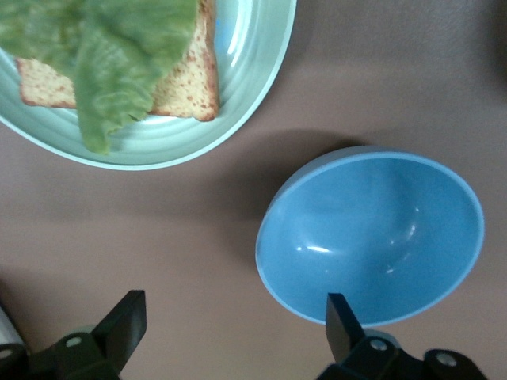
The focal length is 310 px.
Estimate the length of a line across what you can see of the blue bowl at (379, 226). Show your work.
Physical size ≈ 13.2 cm
Edges: (260, 228), (481, 244)
Size in the image = √((481 − 260)² + (244 − 228)²) = 222 px
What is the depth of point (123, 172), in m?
0.23
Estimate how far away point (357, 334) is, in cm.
11.5
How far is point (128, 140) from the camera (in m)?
0.20
